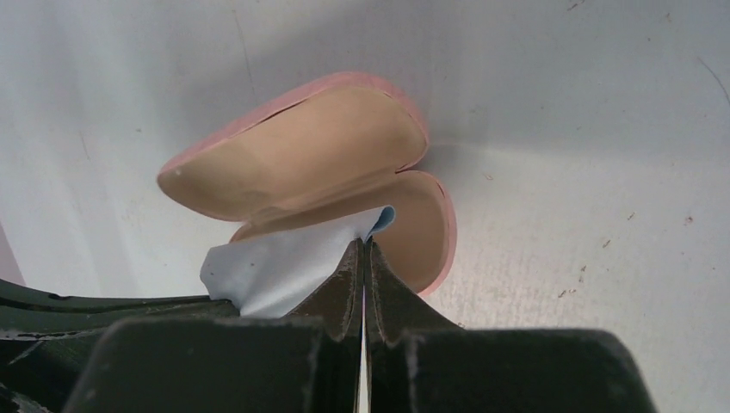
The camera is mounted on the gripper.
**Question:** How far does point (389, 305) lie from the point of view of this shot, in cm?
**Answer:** 8.3 centimetres

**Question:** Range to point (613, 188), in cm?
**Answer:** 14.9 centimetres

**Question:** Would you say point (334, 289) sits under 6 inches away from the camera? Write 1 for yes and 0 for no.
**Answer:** 1

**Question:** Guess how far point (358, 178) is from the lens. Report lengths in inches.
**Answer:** 7.5 inches

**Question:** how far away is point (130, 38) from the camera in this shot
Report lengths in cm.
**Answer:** 24.7 centimetres

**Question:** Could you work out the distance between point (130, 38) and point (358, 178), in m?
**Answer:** 0.193 metres

